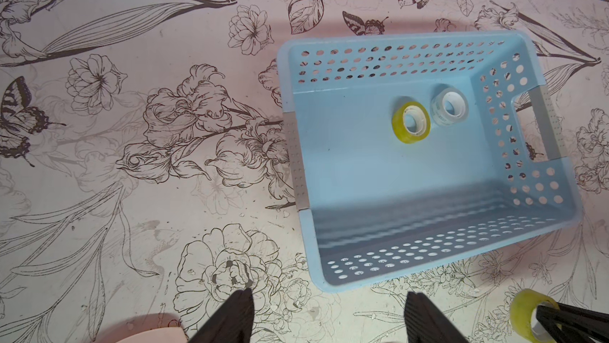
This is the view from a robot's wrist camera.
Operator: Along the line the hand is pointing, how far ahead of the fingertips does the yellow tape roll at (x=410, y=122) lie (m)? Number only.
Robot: 0.248
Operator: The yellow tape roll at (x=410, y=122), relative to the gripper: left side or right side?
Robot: right
